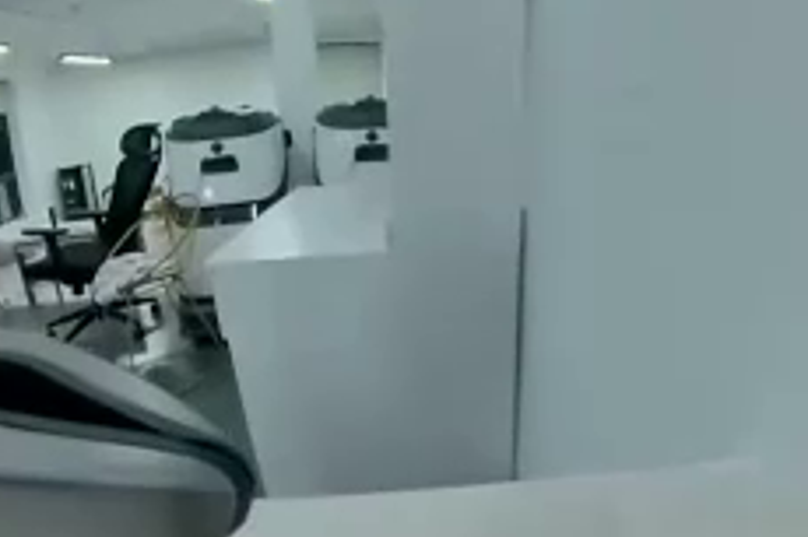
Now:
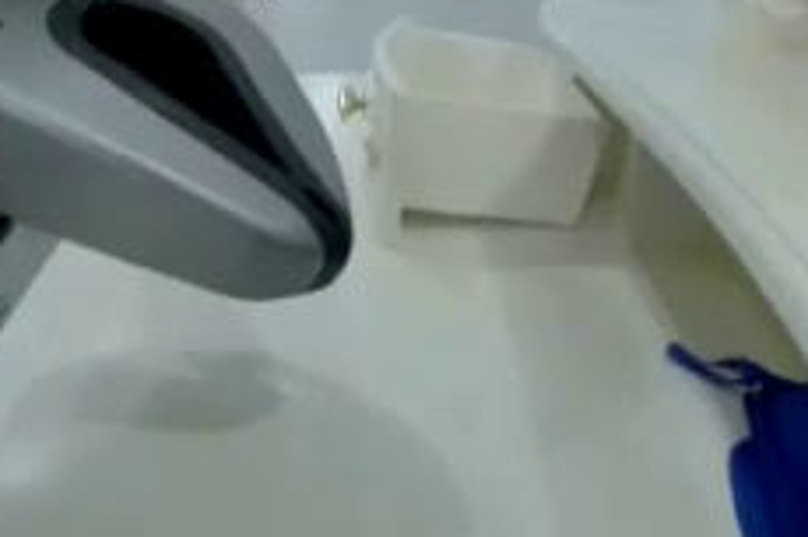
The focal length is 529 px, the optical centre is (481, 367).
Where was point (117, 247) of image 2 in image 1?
moved
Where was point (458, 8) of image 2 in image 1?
[417, 272]
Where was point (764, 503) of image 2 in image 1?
out of view
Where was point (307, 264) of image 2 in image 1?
moved
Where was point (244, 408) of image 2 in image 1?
out of view
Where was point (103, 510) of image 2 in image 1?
out of view
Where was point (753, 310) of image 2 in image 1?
out of view
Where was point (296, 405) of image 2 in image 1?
out of view
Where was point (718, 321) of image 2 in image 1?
out of view
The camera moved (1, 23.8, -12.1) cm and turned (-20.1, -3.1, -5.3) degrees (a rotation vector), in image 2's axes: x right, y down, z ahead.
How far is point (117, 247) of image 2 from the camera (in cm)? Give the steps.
In image 1: it moved, so can't triangulate
Depth by eye ≈ 9.8 cm
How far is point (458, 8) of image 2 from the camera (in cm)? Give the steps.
In image 1: (417, 272)
Lens distortion: too large to triangulate
Depth by eye ≈ 100.1 cm
